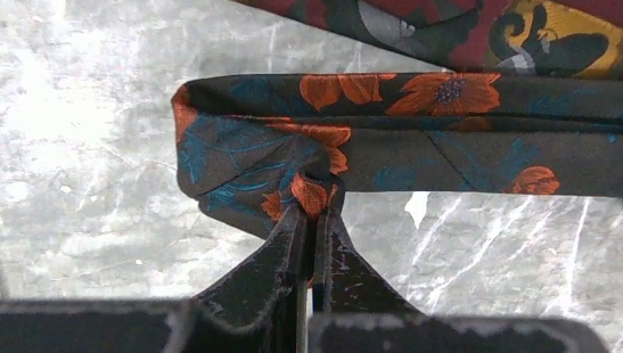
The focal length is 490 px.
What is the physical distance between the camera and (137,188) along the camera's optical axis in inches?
8.17

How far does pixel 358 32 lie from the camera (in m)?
0.176

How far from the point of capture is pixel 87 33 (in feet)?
0.581

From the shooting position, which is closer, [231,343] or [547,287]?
[231,343]

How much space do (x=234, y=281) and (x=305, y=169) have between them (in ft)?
0.236

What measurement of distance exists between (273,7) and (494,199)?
0.419ft

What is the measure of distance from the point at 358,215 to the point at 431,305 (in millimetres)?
67

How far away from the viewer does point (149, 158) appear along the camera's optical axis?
7.93 inches

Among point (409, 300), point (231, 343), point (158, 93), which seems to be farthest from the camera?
point (409, 300)

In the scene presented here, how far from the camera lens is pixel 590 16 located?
0.176 metres

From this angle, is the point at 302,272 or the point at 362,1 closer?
the point at 302,272

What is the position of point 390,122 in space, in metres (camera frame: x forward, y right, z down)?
(0.189, 0.031, -0.021)

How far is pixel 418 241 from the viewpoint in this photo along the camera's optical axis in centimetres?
22.7

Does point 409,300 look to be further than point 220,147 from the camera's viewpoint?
Yes

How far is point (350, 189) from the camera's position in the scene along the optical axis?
0.660 feet

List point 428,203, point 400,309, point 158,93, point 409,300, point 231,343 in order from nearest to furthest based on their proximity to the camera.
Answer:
1. point 231,343
2. point 400,309
3. point 158,93
4. point 428,203
5. point 409,300

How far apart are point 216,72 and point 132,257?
9.5 centimetres

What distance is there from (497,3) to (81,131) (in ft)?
0.538

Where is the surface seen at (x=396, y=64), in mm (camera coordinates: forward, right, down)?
(187, 33, -43)

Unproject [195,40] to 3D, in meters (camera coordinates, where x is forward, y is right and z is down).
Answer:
(0.180, -0.042, -0.050)

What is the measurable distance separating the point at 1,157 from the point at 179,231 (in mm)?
74

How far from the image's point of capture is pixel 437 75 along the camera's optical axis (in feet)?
0.597

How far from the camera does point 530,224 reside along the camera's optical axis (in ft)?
0.740
